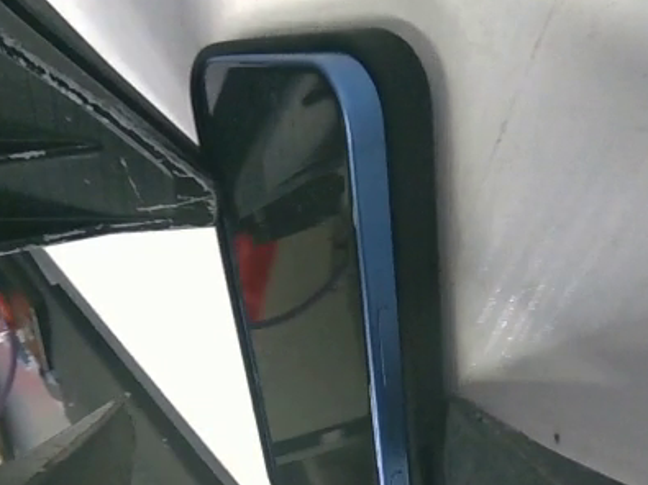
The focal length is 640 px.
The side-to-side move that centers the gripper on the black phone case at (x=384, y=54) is 1.8 centimetres to the right.
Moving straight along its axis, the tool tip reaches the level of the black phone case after 3.3 centimetres.
